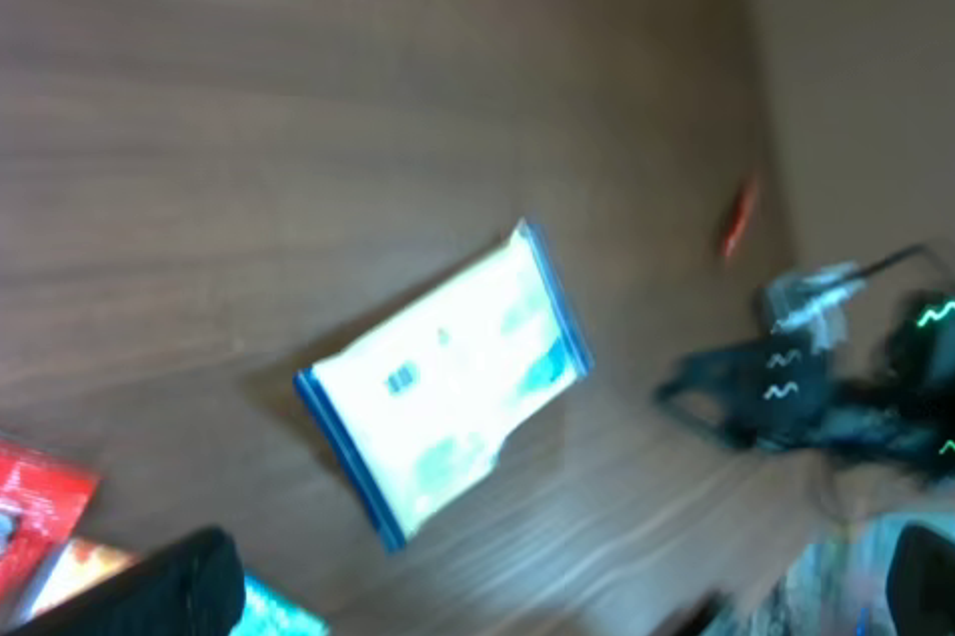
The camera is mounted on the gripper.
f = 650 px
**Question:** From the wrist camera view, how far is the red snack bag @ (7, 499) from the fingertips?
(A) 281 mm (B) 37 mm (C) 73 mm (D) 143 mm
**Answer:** A

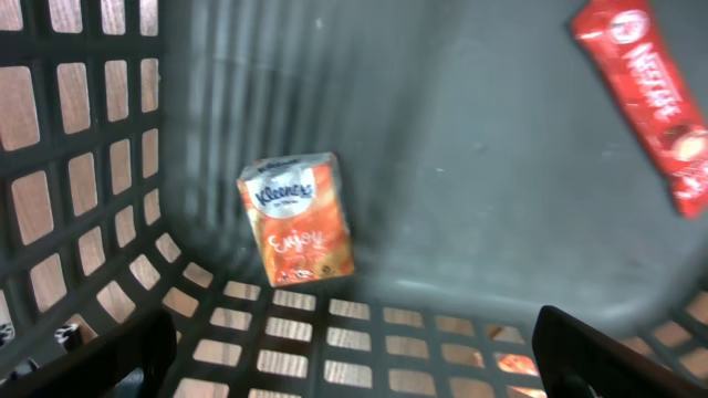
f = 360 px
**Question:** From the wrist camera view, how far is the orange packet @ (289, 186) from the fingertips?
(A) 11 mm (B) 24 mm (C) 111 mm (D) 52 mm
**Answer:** C

